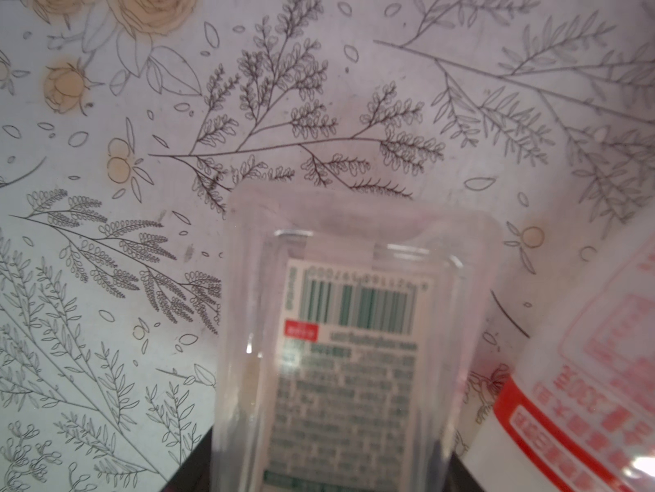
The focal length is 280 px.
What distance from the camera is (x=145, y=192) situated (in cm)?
11.8

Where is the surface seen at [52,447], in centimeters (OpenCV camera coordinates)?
(-13.6, 9.3, 12.9)

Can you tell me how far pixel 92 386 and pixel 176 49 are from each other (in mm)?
145

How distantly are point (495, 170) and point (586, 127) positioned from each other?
0.04 m

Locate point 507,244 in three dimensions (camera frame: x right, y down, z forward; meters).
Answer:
(0.072, 0.000, 0.111)

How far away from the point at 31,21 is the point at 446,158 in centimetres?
17.9

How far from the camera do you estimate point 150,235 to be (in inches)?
4.69

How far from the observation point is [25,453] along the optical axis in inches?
5.10

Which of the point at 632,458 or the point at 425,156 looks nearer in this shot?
the point at 632,458

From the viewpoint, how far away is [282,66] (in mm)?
112

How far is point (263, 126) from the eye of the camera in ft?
0.37

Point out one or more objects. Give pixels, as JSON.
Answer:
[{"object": "small clear flat-sided bottle", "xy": [350, 341]}]

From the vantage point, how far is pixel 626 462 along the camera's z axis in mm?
69

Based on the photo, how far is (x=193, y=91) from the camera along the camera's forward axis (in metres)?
0.12

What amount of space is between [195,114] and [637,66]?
6.62 inches

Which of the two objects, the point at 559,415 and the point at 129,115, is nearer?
the point at 559,415

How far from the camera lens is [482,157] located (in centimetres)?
11.0
